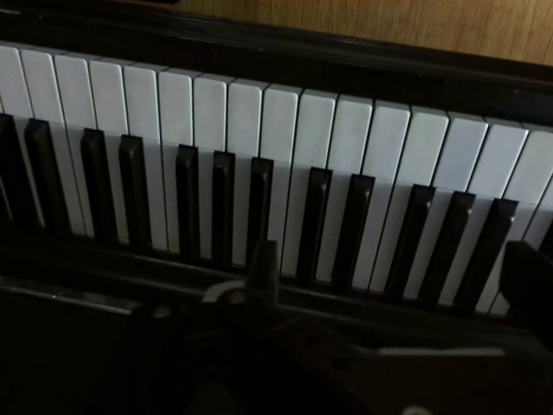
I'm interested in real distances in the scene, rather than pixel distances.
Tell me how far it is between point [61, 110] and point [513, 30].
~895 mm
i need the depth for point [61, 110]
~307 mm
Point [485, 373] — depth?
~86 mm
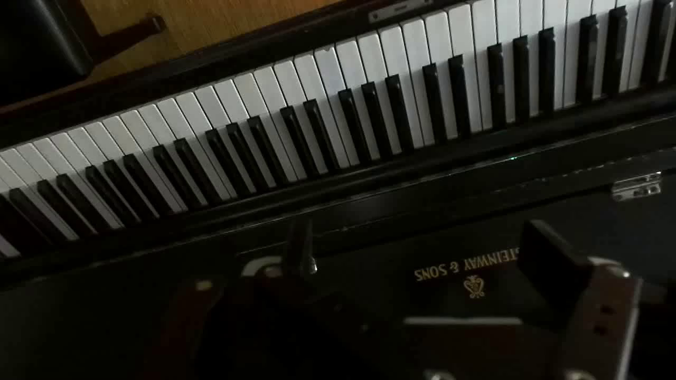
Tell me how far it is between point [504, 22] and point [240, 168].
~339 mm
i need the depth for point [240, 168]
~486 mm
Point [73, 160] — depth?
~474 mm
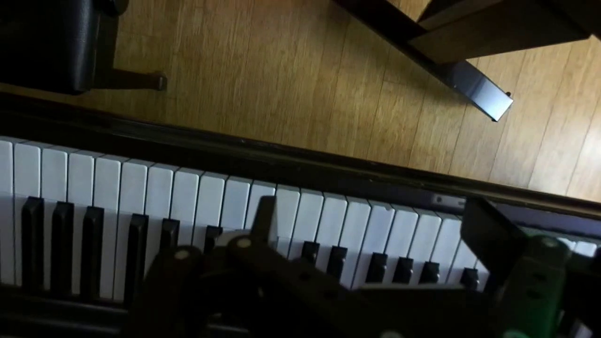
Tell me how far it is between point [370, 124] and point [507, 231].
~958 mm
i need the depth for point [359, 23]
~996 mm
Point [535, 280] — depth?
~89 mm
